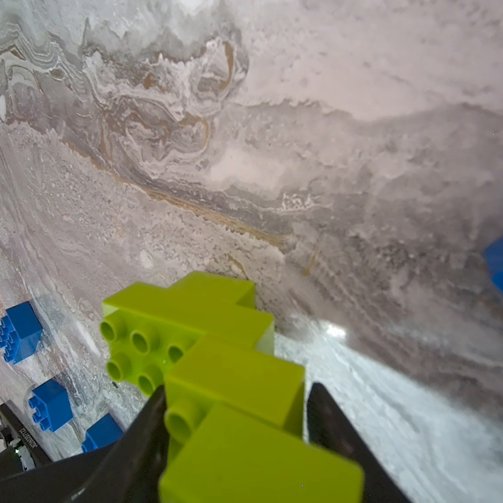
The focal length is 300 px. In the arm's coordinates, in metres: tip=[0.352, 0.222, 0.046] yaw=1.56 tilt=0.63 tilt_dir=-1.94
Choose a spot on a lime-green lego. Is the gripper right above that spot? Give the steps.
Lime-green lego: pixel (224, 372)
Where the gripper would land: (286, 343)
Error right in the image: about 0.002 m
Error up in the image: about 0.016 m, after correcting for the viewing angle (in raw pixels, the point is below the landing spot)
Image right, in the arm's axes = (cos(yaw), sin(yaw)) = (cos(1.56), sin(1.56)) = (0.011, 1.000)
Image up, in the arm's axes = (-sin(yaw), cos(yaw)) = (-1.000, 0.011)
Move = error right * image right + error up * image up = 0.002 * (0.011, 1.000) + 0.016 * (-1.000, 0.011) = (-0.016, 0.002) m
Target = tip + move = (0.352, 0.222) + (-0.016, 0.002) = (0.336, 0.224) m
Distance to move = sqrt((-0.016)^2 + 0.002^2) = 0.016 m
Lined up (within 0.02 m)? 0.016 < 0.02, so yes
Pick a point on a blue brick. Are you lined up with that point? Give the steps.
Blue brick: pixel (103, 433)
Where the gripper would land: (286, 343)
Error right in the image: about -0.147 m
Error up in the image: about -0.130 m
Image right, in the arm's axes = (cos(yaw), sin(yaw)) = (cos(1.56), sin(1.56)) = (0.011, 1.000)
Image up, in the arm's axes = (-sin(yaw), cos(yaw)) = (-1.000, 0.011)
Move = error right * image right + error up * image up = -0.147 * (0.011, 1.000) + (-0.130) * (-1.000, 0.011) = (0.128, -0.148) m
Target = tip + move = (0.352, 0.222) + (0.128, -0.148) = (0.480, 0.074) m
Distance to move = sqrt(0.128^2 + (-0.148)^2) = 0.196 m
Lined up (within 0.02 m)? 0.196 >= 0.02, so no
